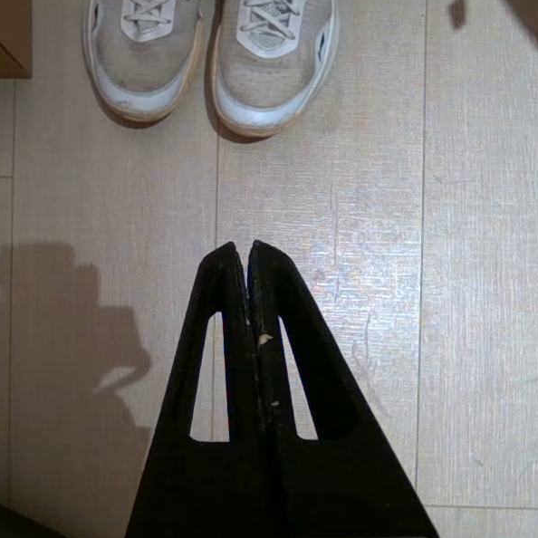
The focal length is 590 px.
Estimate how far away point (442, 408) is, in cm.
58.2
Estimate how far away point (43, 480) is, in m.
0.592
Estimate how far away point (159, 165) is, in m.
0.583
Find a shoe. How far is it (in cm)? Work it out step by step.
Position in the image: (143, 17)
Endpoints: (84, 34), (201, 38)
Span in the image = √((201 - 84)² + (38 - 34)²) = 117 px
Real span ≈ 11.0 cm
Distance = focal length × real span / span in the image = 590 × 11.0 / 117 = 55.5 cm
